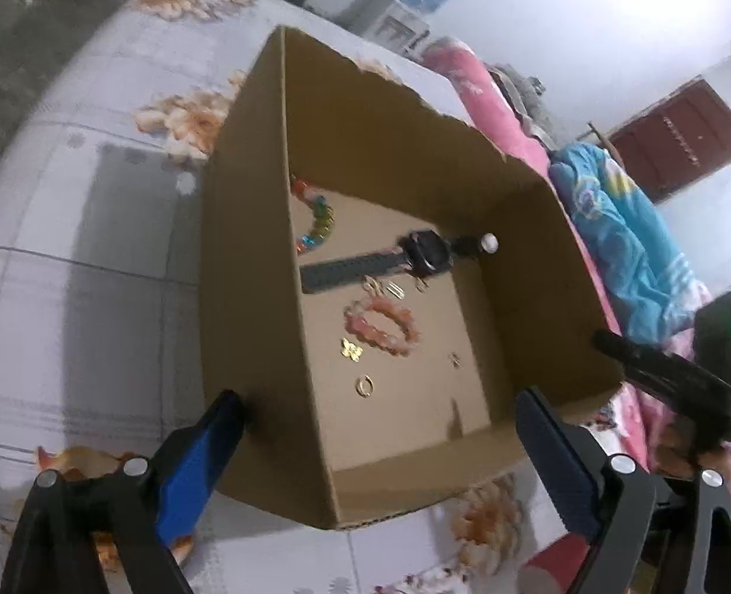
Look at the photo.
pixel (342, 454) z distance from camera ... 20 centimeters
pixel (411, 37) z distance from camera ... 155 centimeters
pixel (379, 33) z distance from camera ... 152 centimeters
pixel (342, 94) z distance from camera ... 20 centimeters
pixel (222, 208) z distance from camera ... 16 centimeters
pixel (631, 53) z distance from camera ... 161 centimeters
